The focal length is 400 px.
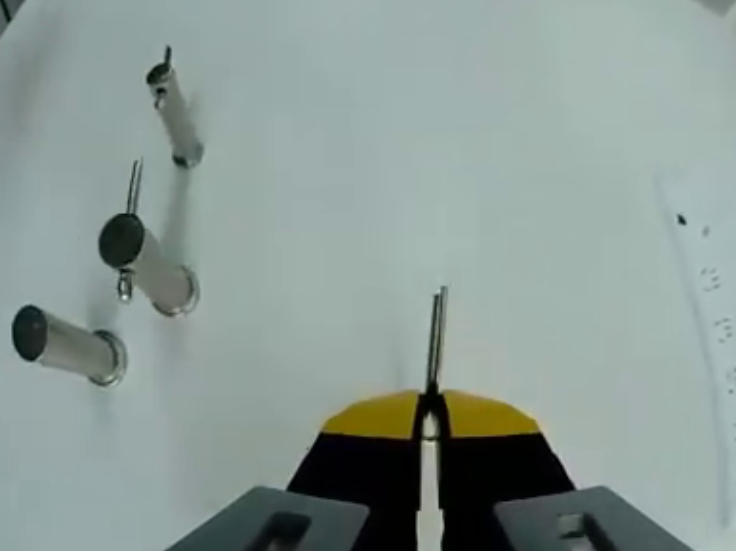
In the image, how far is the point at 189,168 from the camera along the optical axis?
7.78 inches

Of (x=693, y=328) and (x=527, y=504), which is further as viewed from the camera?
(x=693, y=328)

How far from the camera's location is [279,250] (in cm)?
19.3

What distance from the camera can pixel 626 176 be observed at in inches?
9.75

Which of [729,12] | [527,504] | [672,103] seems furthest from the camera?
[729,12]

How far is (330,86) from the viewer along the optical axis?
22.7 centimetres

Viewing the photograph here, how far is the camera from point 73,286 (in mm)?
169

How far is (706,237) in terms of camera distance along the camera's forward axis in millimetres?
247

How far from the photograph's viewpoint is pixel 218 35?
0.747ft

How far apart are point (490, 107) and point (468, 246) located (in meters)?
0.106

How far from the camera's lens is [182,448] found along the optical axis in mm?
159

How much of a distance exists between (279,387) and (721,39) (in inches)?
33.17

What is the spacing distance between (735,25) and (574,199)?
132.77 inches

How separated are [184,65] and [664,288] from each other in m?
0.355

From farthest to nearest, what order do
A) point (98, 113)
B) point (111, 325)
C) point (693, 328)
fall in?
point (693, 328) > point (98, 113) > point (111, 325)

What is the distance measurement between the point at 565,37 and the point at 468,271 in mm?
261

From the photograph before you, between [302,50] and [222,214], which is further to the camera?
[302,50]

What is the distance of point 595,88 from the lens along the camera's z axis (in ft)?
0.896

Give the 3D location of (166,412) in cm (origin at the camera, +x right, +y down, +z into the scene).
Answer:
(-9.3, 6.5, 16.3)

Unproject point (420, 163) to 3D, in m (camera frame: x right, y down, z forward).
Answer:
(0.029, -0.063, 0.220)

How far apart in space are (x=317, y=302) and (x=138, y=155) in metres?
0.131

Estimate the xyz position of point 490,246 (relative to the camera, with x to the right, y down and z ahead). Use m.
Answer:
(0.066, -0.015, 0.212)

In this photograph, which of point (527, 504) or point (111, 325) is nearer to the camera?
point (527, 504)
